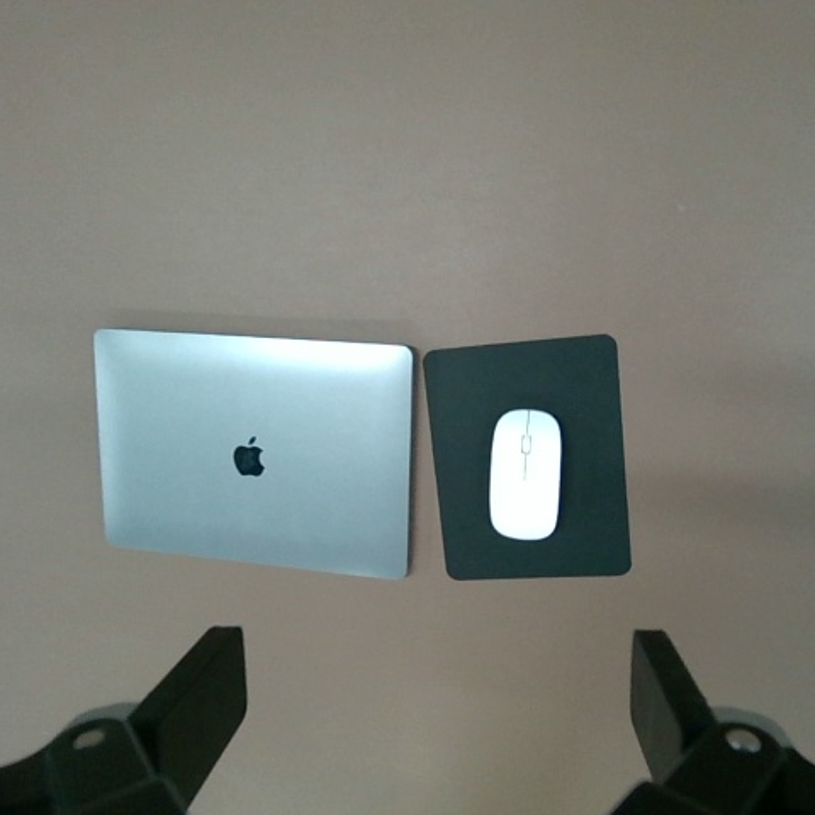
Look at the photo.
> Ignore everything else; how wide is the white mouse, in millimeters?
56
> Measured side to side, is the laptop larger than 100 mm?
Yep.
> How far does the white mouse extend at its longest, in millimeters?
110
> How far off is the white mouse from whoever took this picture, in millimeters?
549
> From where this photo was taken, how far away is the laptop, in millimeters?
597
